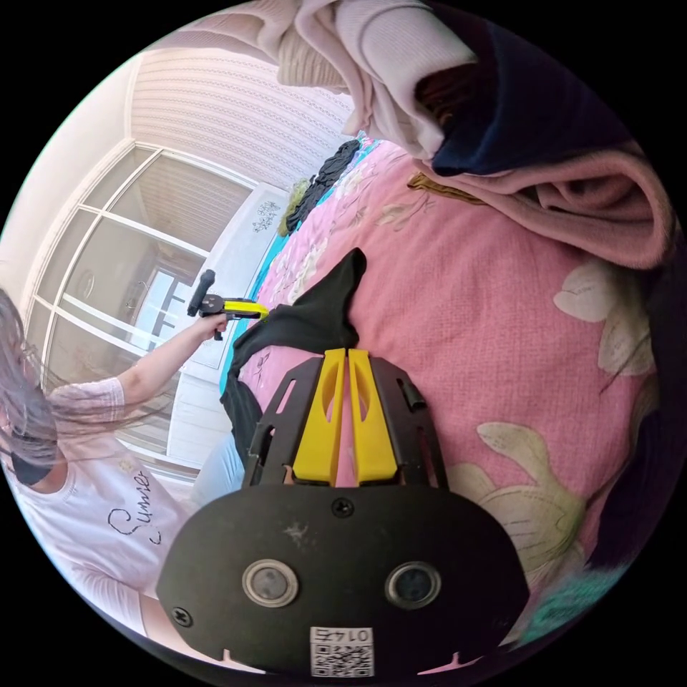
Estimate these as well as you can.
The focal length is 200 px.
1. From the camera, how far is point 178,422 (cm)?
about 134.3 cm
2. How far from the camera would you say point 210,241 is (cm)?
about 157.0 cm
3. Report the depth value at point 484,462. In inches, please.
about 2.7 in
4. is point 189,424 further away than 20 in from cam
yes
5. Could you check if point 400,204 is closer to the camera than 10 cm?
no
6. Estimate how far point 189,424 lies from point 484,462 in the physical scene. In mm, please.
about 2038 mm
